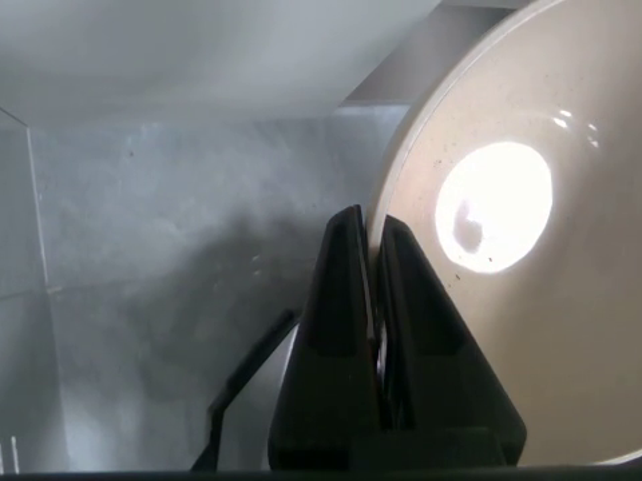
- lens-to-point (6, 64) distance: 370 millimetres
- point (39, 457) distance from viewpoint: 570 millimetres
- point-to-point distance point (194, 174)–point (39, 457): 438 millimetres
